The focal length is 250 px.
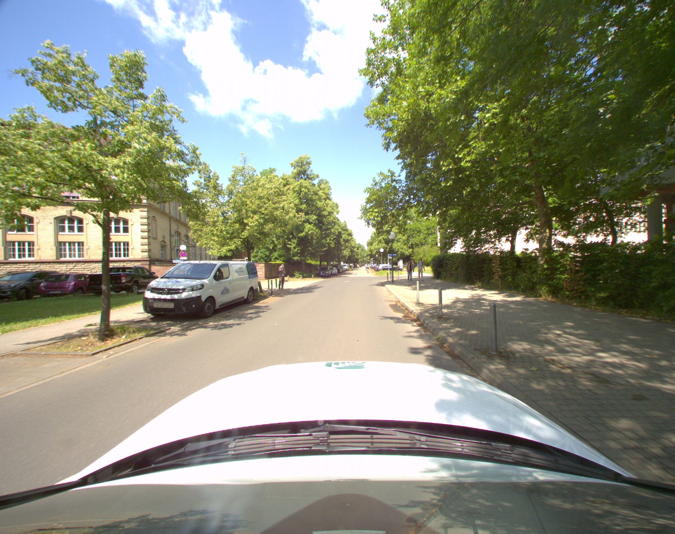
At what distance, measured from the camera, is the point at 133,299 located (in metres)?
12.4

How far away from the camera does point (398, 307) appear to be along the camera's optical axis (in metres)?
9.28

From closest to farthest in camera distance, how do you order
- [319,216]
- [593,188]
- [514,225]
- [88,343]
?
1. [88,343]
2. [593,188]
3. [514,225]
4. [319,216]

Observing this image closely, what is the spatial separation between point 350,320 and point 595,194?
833cm

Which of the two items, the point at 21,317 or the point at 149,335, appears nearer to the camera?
the point at 149,335

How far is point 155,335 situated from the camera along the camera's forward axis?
611 cm

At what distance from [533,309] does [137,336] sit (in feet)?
33.7

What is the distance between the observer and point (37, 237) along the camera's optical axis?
23261 millimetres

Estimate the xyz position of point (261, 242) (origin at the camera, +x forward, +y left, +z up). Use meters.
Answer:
(14.41, 4.59, 1.32)

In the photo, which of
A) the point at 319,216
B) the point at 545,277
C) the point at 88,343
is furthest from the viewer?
the point at 319,216

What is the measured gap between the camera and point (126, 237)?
25.4 metres

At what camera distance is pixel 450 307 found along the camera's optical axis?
821cm

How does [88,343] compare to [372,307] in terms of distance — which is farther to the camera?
[372,307]

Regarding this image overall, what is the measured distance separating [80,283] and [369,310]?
1743 centimetres

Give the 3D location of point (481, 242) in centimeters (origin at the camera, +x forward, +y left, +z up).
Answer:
(2206, -1217, 198)

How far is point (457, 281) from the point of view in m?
17.4

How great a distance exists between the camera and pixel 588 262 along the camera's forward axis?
9.35 m

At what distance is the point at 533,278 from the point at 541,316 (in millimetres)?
5815

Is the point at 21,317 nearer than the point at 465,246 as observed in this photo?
Yes

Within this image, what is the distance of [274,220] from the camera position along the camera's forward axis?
14580mm

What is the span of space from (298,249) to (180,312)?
2262 cm

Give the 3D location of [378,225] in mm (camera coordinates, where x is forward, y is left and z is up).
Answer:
(17600, -2516, 2757)

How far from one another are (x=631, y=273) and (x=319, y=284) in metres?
17.2
